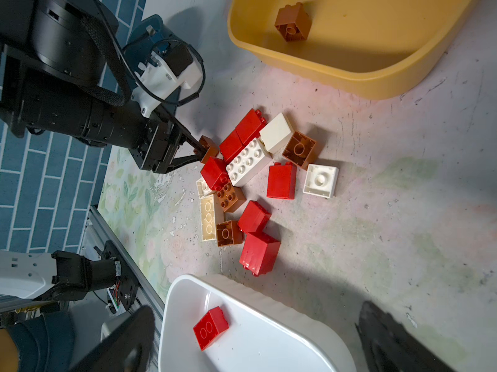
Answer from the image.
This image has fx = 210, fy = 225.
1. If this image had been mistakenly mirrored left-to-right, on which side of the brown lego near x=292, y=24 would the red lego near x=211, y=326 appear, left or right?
right
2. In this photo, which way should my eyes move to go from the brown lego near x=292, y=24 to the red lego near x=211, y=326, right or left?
left
